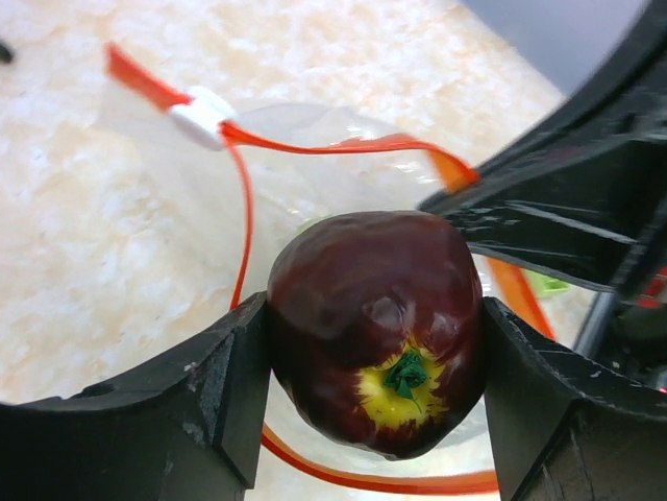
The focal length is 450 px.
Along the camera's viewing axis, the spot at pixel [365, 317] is 10 centimetres out.
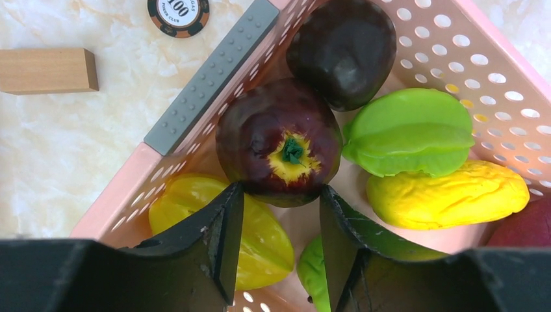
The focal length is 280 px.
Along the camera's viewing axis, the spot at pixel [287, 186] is 13 centimetres out.
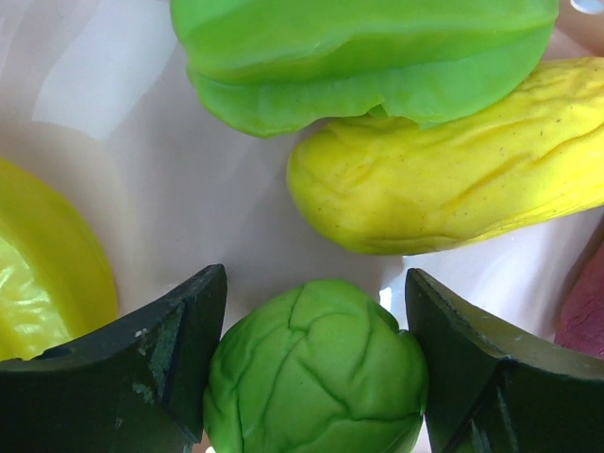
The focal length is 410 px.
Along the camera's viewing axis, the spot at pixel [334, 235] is 12 centimetres out.
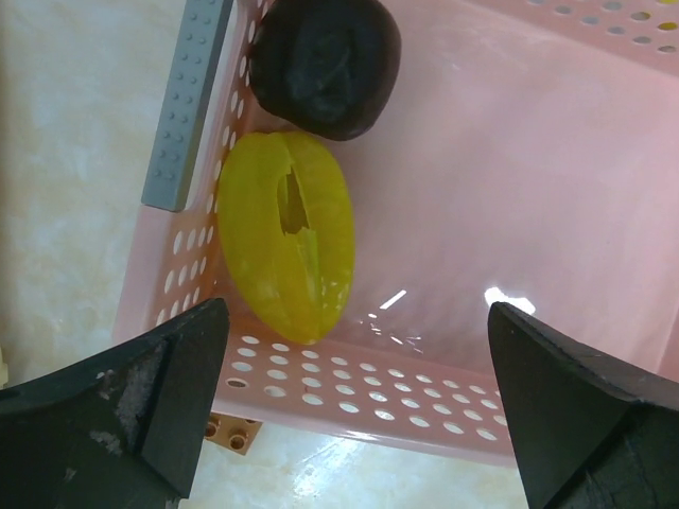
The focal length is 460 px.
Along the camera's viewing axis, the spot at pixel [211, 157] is 18 centimetres out.
